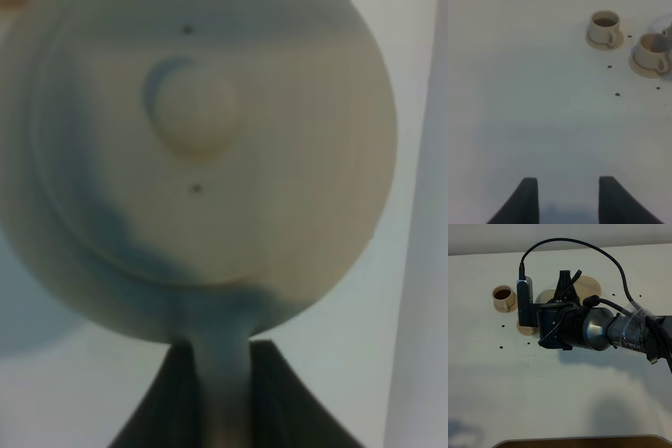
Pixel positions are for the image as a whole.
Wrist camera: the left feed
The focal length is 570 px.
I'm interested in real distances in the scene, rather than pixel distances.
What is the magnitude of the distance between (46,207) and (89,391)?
3.86 inches

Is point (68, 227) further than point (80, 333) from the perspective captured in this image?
No

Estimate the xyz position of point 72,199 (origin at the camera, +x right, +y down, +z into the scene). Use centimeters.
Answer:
(-4.3, -0.7, 16.1)

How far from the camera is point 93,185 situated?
0.160m

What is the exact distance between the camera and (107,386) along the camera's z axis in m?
0.237

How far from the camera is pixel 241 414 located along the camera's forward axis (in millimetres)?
103

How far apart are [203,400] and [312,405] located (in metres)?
0.022

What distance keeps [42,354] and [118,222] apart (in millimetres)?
75

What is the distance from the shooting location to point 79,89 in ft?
0.525

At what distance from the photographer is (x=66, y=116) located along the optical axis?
160 mm

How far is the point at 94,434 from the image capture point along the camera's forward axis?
0.782 ft

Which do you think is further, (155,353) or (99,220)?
(155,353)

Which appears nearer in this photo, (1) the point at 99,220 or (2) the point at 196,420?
(2) the point at 196,420

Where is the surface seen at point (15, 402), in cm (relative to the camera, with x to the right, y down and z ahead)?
(-7.5, 6.4, 20.3)

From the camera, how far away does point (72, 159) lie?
6.31 inches

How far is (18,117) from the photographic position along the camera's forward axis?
6.39 inches

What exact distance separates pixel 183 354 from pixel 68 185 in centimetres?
7.3
